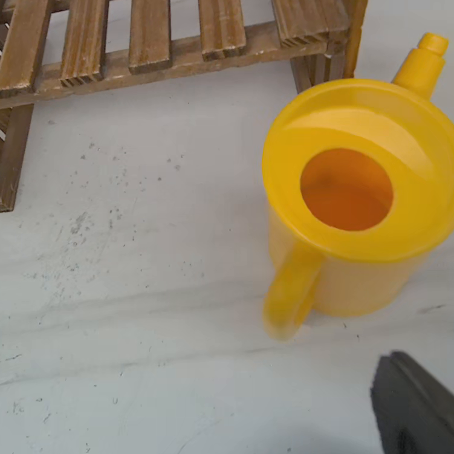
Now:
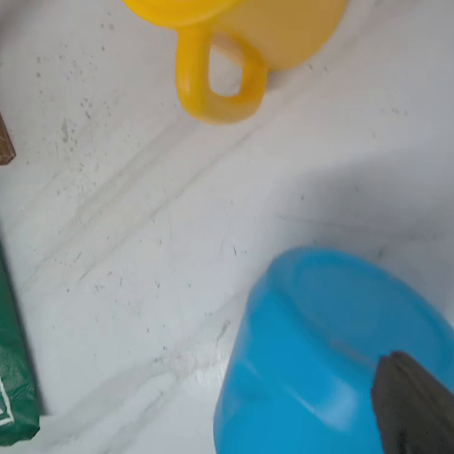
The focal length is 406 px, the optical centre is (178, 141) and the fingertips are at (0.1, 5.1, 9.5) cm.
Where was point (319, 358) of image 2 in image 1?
out of view
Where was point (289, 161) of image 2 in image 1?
[291, 402]
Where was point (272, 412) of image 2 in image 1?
out of view
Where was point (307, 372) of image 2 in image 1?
out of view
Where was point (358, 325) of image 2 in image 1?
out of view
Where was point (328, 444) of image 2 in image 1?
out of view
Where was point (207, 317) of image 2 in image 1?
out of view
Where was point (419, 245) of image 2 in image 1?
out of view
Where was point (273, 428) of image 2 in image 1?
out of view
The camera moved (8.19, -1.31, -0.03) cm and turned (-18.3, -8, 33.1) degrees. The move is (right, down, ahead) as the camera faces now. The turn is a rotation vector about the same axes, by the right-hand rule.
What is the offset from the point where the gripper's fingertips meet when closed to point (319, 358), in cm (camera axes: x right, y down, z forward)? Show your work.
In image 1: out of view, so can't triangulate
Depth by eye ≈ 15.7 cm
Right of the camera ≈ 5.5 cm
Down from the camera ≈ 7.9 cm
From the fingertips = (right, down, depth) - fingertips = (5.5, 7.9, 15.7) - (0.1, 5.1, 9.5) = (5.4, 2.8, 6.2) cm
Between the fingers? no
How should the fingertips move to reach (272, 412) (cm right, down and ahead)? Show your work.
In image 1: out of view, so can't triangulate
Depth by eye ≈ 16.6 cm
Right of the camera ≈ 3.9 cm
Down from the camera ≈ 10.3 cm
From the fingertips = (right, down, depth) - fingertips = (3.9, 10.3, 16.6) - (0.1, 5.1, 9.5) = (3.8, 5.2, 7.1) cm
Between the fingers? no
